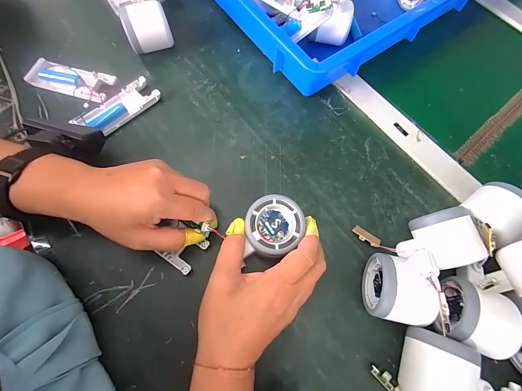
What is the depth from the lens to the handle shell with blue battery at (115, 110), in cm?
35.5
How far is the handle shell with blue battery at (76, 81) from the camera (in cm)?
36.5
